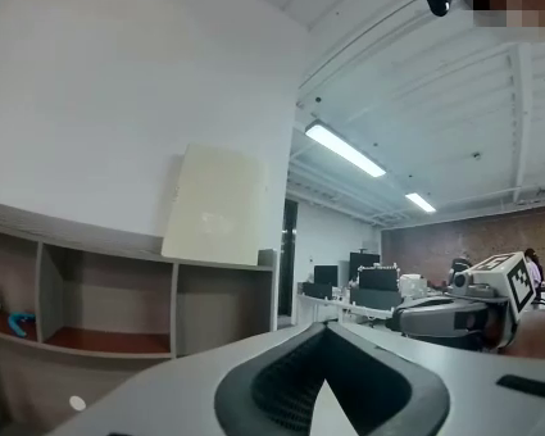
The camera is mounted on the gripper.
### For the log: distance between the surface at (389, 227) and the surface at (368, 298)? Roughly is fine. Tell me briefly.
About 3.4 m, straight-line.

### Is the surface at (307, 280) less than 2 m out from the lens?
no

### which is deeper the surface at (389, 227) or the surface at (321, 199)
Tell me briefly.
The surface at (389, 227) is further.

